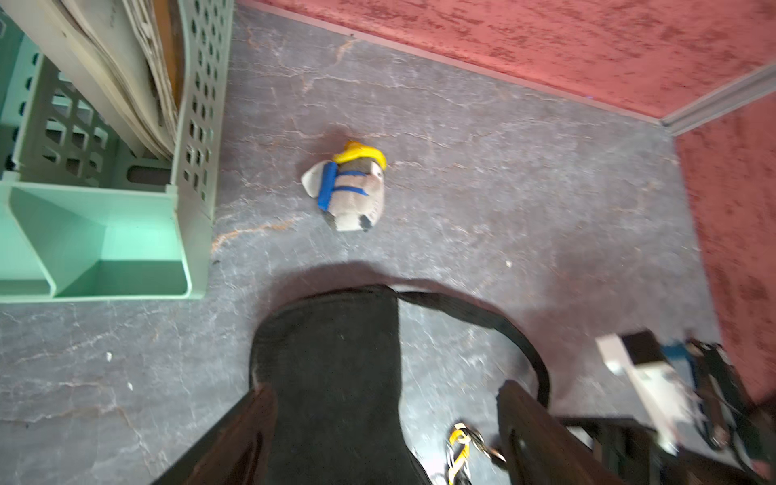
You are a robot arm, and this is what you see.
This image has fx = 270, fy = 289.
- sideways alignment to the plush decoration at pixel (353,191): Left by 3.1 centimetres.
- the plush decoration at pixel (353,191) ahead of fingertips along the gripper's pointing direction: 19.1 centimetres.
